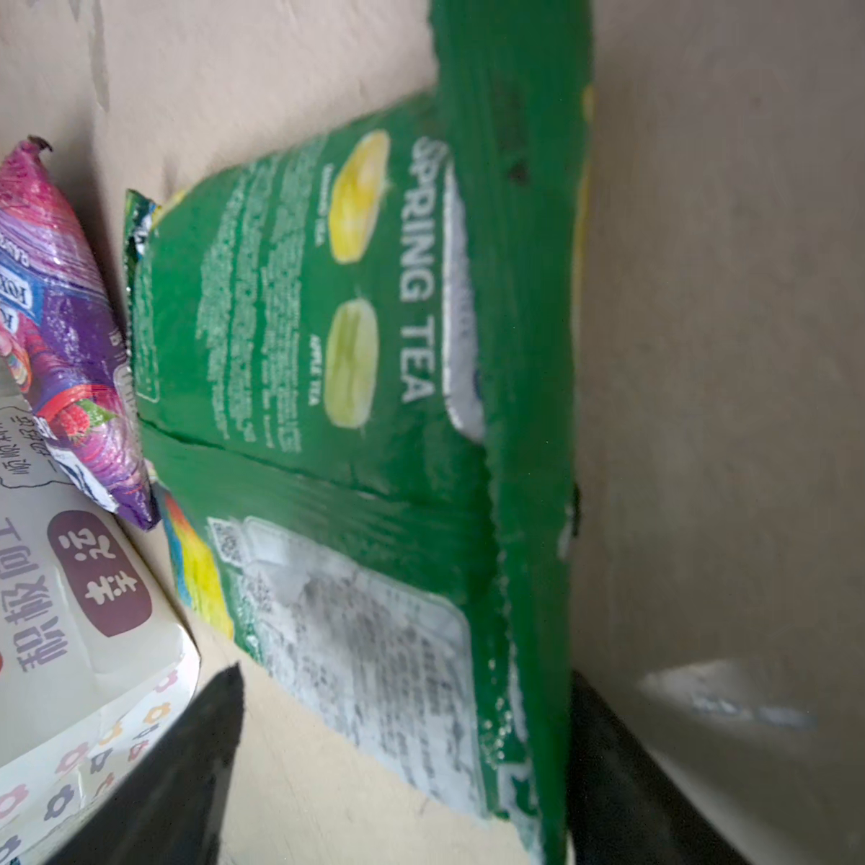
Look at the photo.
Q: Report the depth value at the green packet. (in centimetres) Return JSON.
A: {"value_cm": 7.1}
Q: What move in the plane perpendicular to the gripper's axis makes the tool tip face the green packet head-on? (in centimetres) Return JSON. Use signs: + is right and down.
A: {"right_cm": -0.5, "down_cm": -7.3}
